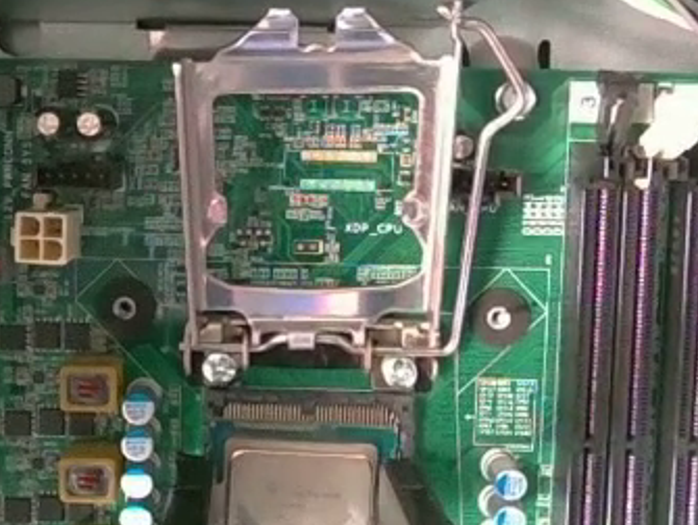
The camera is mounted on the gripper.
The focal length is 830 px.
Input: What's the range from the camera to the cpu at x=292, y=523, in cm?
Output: Looks like 16.7 cm.
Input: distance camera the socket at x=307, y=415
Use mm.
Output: Around 167 mm.
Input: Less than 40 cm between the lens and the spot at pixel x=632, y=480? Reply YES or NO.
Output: YES.
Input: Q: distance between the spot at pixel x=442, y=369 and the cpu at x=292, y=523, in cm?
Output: ~4.3 cm
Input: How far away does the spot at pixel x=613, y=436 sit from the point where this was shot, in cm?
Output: Approximately 17.2 cm.
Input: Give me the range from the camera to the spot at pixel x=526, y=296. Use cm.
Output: The camera is 17.2 cm from the spot at pixel x=526, y=296.
